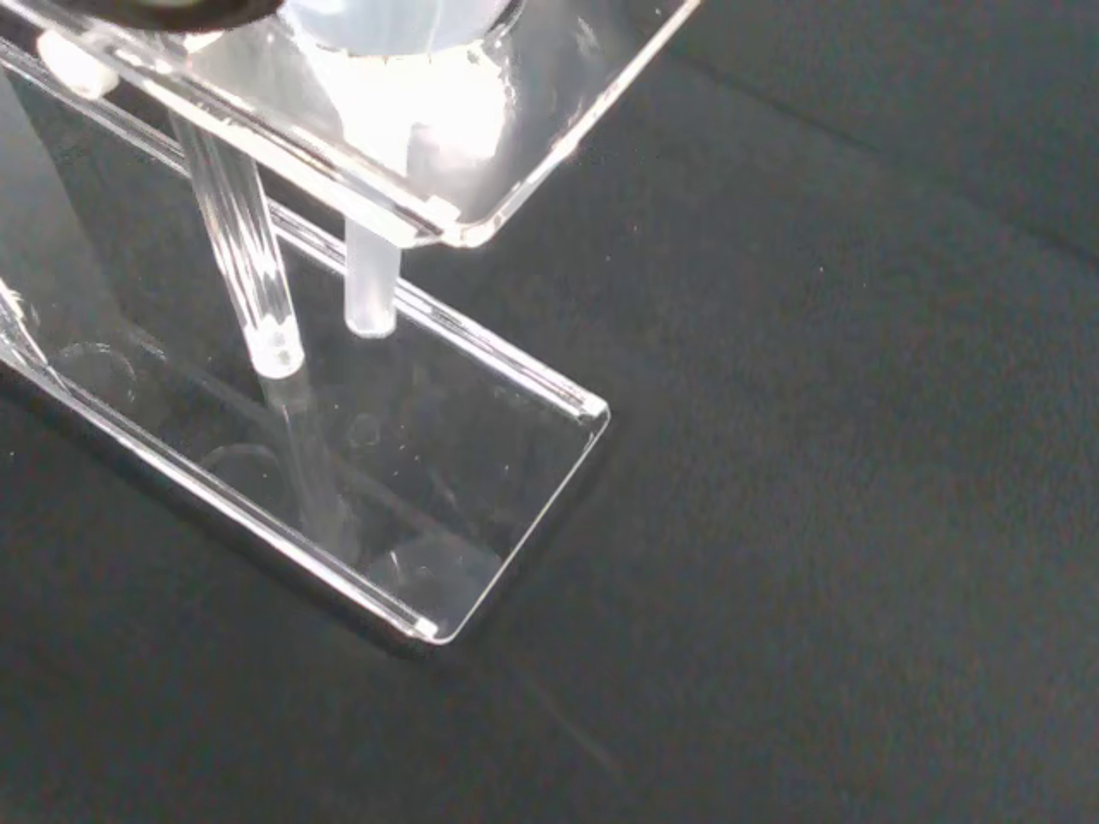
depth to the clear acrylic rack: 35.5 centimeters.
